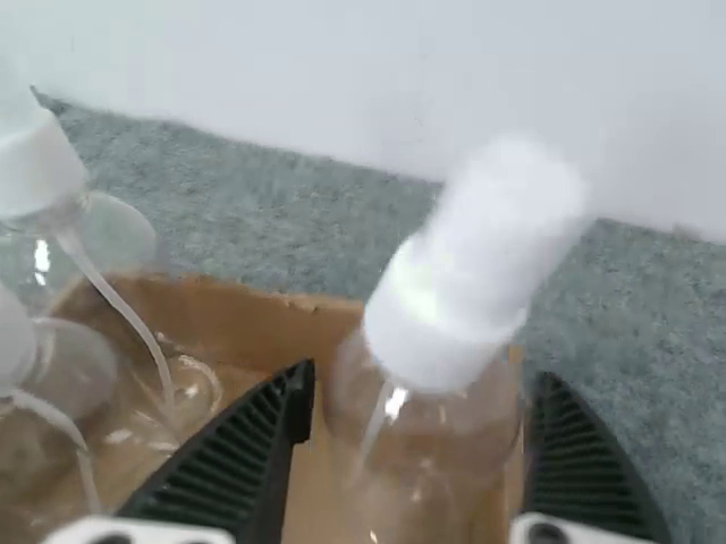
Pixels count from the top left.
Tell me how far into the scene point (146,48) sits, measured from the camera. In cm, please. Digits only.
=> 30.1
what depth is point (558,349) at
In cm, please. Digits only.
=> 21.8
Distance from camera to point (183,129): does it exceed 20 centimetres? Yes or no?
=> yes
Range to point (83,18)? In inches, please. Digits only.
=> 11.9
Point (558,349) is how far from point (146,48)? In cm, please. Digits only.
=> 28.1
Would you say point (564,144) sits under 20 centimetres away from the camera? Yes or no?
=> no
